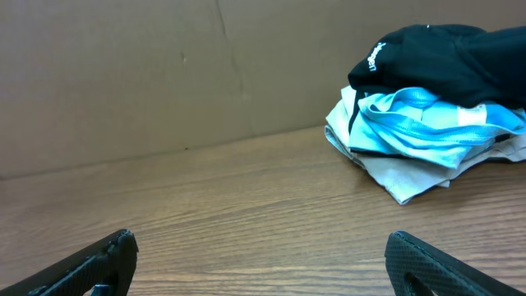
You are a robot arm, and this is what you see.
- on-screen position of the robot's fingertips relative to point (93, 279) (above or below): above
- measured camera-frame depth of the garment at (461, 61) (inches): 11.8
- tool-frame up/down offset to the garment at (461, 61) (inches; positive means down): -1.4
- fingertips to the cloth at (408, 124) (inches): 11.7
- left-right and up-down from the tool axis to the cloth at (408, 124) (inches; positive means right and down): 7.0, 1.5
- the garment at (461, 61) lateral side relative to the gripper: right
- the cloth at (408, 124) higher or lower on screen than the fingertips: higher
